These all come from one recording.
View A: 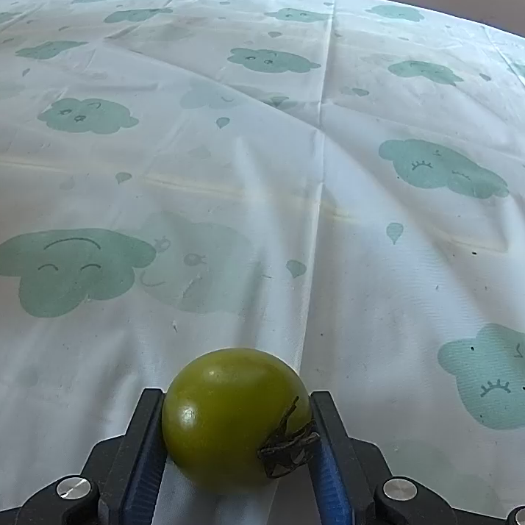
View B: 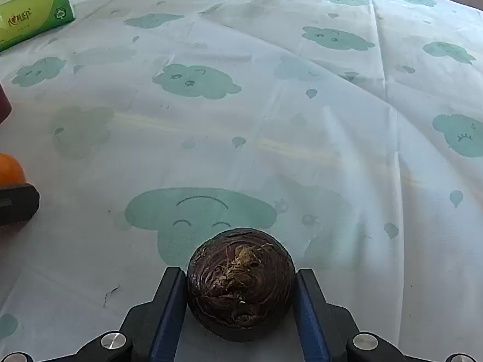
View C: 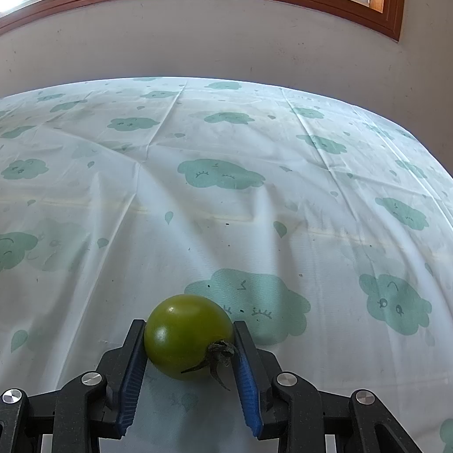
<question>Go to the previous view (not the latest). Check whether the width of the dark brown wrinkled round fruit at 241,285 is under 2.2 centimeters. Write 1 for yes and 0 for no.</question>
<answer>0</answer>
